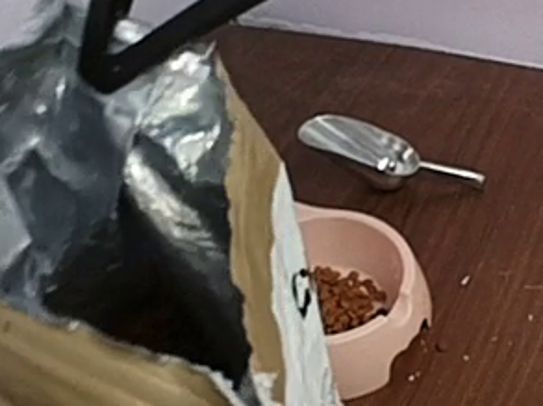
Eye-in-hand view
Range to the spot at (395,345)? 0.427 meters
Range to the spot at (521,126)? 0.638 meters
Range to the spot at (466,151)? 0.623 meters
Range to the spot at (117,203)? 0.224 meters
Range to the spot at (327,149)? 0.569 meters
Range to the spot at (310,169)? 0.642 meters
